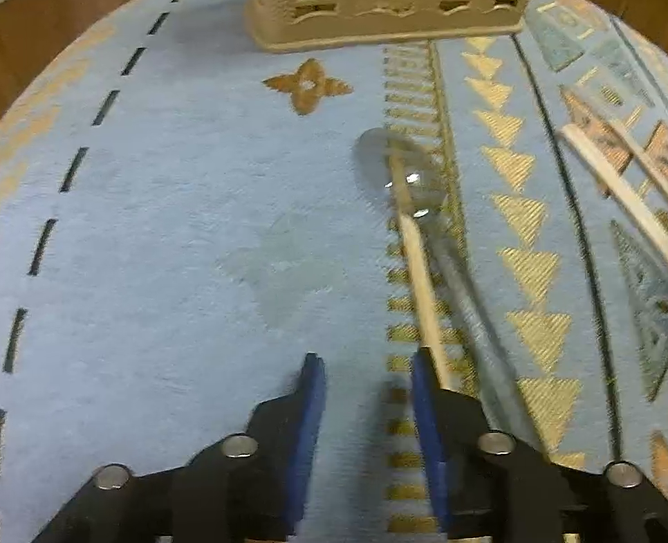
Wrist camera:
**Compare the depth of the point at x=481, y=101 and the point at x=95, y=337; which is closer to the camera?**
the point at x=95, y=337

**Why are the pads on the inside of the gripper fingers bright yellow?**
They're blue, not yellow.

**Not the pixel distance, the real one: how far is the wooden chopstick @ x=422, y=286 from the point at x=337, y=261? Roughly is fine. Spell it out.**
thirty-two millimetres

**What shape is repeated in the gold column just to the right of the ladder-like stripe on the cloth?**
Triangles

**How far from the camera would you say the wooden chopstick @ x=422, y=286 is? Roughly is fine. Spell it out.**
one hundred fifty millimetres

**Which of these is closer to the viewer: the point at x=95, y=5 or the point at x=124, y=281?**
the point at x=124, y=281

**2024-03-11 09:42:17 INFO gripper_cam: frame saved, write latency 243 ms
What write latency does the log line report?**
243 ms

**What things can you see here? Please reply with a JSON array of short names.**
["spoon", "wooden sticks", "tan plastic basket", "patterned tablecloth", "gripper fingers"]

